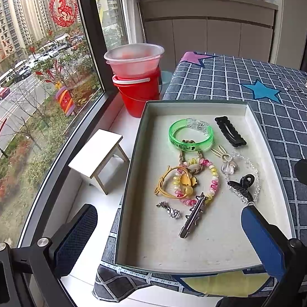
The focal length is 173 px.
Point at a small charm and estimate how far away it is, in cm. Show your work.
Position in the image: (169, 210)
Opposite edges: (159, 202), (179, 217)
Apparent size = √((179 - 159)² + (217 - 202)²) = 25 px
Physical size ≈ 3.2 cm
Depth = focal length · physical size / apparent size = 173 · 3.2 / 25 = 22.1 cm
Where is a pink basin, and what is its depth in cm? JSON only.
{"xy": [135, 65], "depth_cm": 91.3}
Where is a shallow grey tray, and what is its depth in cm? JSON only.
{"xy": [138, 137], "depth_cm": 27.2}
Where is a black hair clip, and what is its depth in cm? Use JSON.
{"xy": [231, 131], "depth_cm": 29.6}
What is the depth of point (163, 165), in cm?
26.8
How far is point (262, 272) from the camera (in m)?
0.15
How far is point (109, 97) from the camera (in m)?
1.18
